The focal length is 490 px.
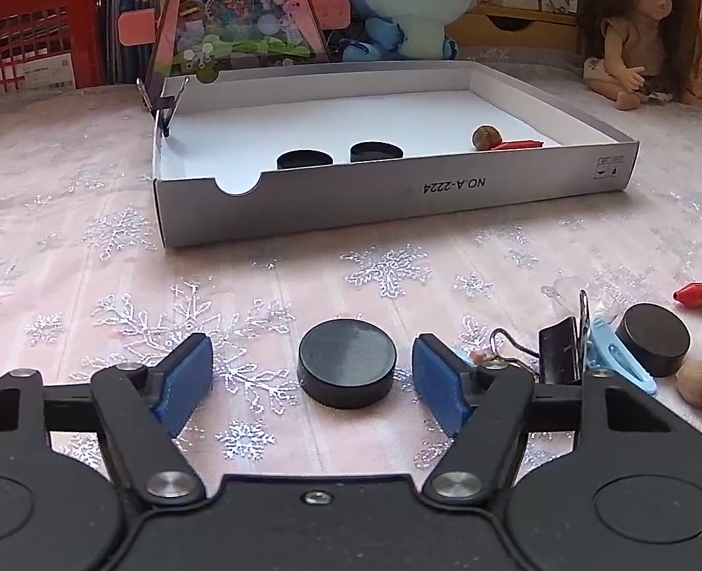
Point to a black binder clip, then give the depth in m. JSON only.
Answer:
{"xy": [558, 351], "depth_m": 0.150}

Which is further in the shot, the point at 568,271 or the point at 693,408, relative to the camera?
the point at 568,271

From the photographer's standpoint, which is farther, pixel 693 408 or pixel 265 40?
pixel 265 40

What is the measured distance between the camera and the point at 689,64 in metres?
0.505

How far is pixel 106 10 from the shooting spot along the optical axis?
426 mm

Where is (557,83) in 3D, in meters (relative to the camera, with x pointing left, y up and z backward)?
(-0.266, 0.245, -0.539)

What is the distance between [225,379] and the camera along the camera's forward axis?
0.542 feet

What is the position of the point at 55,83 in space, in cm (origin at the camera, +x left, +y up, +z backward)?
(32.6, 21.6, -43.4)

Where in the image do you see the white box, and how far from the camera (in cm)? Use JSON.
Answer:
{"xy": [516, 188], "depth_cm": 26.5}

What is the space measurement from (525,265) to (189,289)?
156 mm

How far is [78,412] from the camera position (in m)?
0.085

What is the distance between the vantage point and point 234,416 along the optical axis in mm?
153

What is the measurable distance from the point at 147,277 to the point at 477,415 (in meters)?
0.166

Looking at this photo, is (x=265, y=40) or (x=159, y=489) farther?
(x=265, y=40)

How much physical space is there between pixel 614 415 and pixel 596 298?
135mm

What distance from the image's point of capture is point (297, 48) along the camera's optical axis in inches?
16.63

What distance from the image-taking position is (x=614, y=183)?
0.293 m

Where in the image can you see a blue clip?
(614, 359)

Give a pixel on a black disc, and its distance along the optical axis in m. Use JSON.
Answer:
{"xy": [349, 362], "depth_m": 0.161}

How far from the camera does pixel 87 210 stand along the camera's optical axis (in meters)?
0.246

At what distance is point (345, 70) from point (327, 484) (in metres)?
0.419
